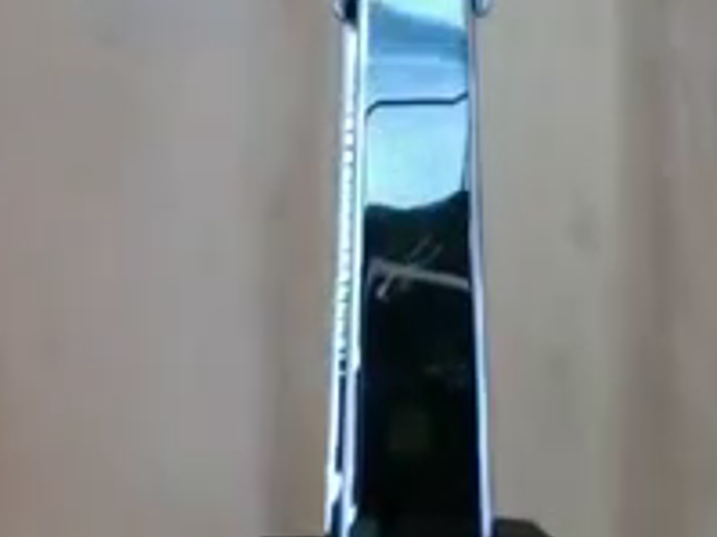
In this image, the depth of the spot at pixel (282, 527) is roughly 159 mm.
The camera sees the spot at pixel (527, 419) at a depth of 158 mm.
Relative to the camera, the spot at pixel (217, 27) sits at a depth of 165 mm.
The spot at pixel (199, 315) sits 162 mm from the camera.
